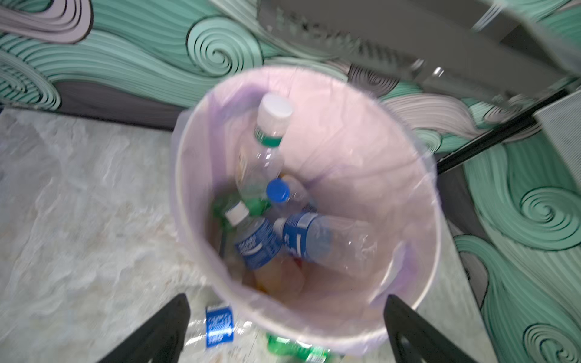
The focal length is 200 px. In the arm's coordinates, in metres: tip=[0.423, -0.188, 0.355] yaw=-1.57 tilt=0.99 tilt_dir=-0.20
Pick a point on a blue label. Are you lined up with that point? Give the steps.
Blue label: at (261, 246)
Going straight down, the gripper lands at: (263, 304)
Error right in the picture ≈ 0.025 m
Error up in the picture ≈ 0.069 m
Picture right, in the arm's axes = (cos(yaw), sin(yaw)) = (cos(-1.57), sin(-1.57)) = (0.001, -1.000)
Picture up, in the arm's axes = (-sin(yaw), cos(yaw)) = (1.000, 0.001)
Move = error right * picture right + error up * picture up = 0.025 * (0.001, -1.000) + 0.069 * (1.000, 0.001) = (0.069, -0.025) m
Target = tip + move = (0.423, -0.188) + (0.069, -0.025) = (0.492, -0.213) m
Length of the move = sqrt(0.069^2 + (-0.025)^2) = 0.073 m
Lined up (within 0.02 m)? 0.073 >= 0.02, so no
